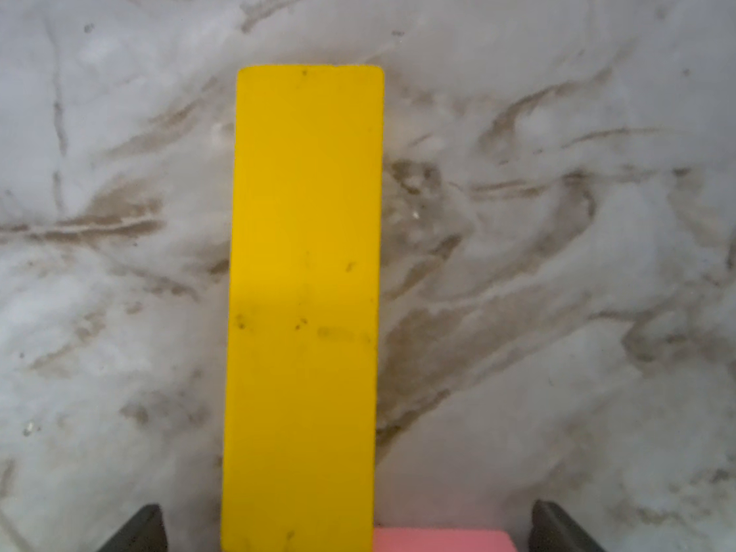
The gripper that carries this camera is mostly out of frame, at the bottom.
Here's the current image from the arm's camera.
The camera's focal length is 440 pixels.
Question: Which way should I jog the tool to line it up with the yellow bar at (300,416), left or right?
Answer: Left

